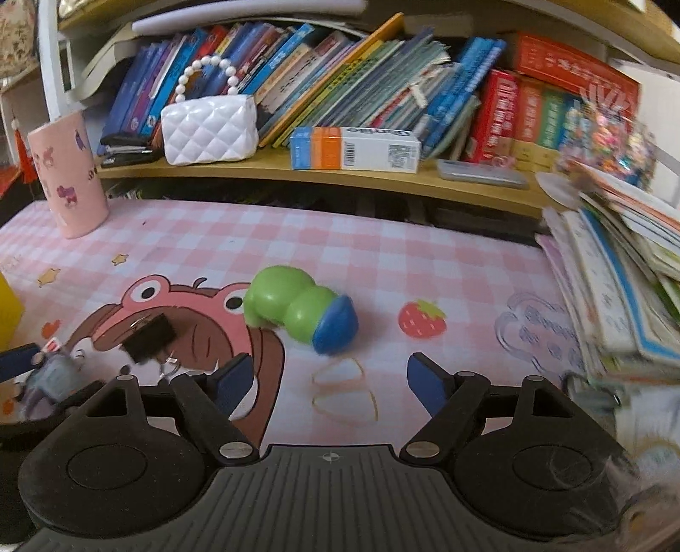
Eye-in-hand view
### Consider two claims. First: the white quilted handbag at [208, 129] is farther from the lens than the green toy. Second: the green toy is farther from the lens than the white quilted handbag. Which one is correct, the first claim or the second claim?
The first claim.

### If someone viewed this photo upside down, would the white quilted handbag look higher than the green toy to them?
No.

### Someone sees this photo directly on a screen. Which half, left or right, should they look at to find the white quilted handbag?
Left.

